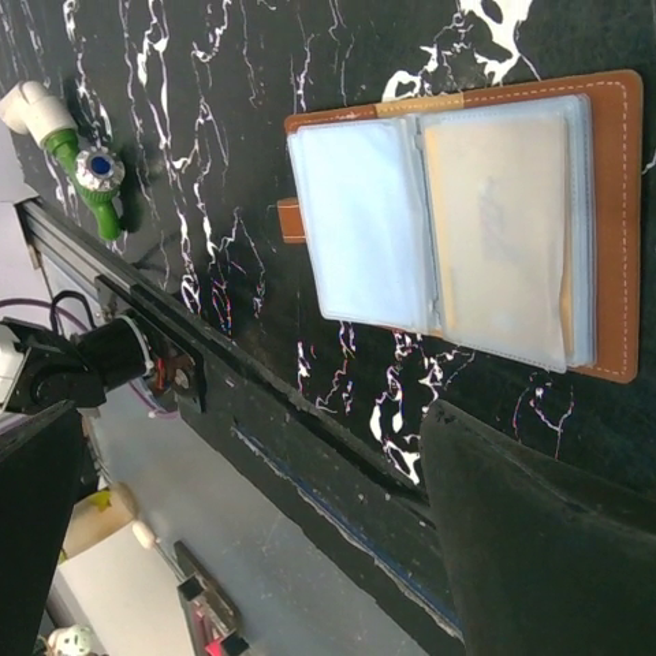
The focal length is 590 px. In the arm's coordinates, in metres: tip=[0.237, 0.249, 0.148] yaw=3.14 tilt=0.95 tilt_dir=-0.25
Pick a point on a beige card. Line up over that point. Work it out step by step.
Beige card: pixel (498, 205)
Where the gripper would land: (529, 257)
Offset right in the image: about -0.016 m
Offset up in the image: about 0.014 m
Image right, in the arm's axes = (cos(yaw), sin(yaw)) = (cos(3.14), sin(3.14)) = (-1.000, 0.002)
Image up, in the arm's axes = (-sin(yaw), cos(yaw)) = (-0.002, -1.000)
Move = offset right * image right + offset up * image up = -0.016 * (-1.000, 0.002) + 0.014 * (-0.002, -1.000) = (0.016, -0.014) m
New position = tip + move = (0.237, 0.249) + (0.016, -0.014) = (0.253, 0.235) m
Length of the move = sqrt(0.016^2 + (-0.014)^2) = 0.021 m
Lined up before moving (within 0.02 m)? 0.021 >= 0.02, so no
